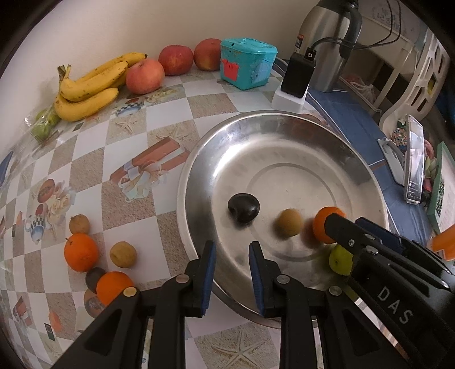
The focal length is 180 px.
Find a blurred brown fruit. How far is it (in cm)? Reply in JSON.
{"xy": [289, 226], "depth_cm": 15.4}
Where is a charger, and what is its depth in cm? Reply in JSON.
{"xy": [297, 77], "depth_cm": 19.1}
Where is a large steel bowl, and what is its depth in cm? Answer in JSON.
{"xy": [216, 148], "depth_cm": 17.4}
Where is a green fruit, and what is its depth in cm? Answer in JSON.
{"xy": [340, 259], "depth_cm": 13.3}
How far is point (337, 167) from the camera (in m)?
0.201
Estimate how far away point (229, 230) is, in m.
0.161
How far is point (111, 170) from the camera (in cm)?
17.8
